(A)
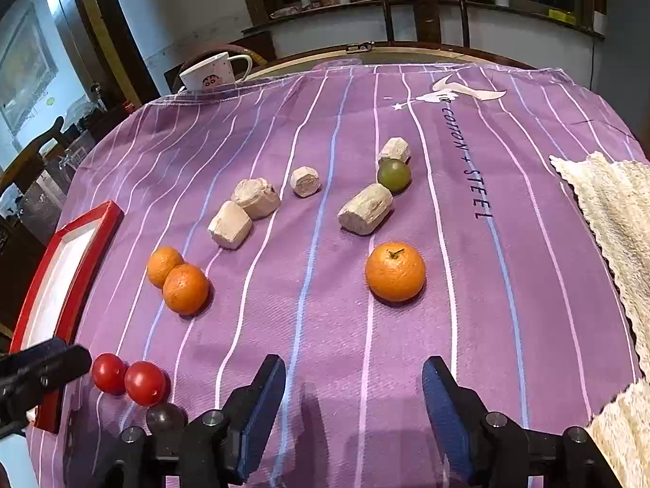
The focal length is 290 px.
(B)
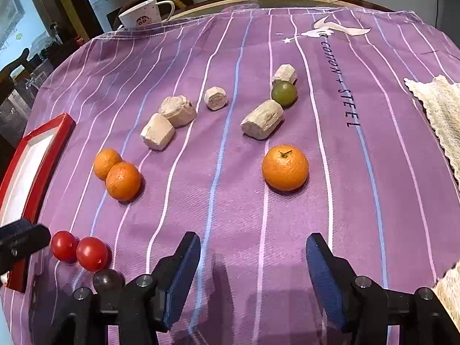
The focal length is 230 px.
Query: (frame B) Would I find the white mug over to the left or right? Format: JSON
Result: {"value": "left"}
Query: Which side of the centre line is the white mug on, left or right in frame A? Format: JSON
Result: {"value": "left"}
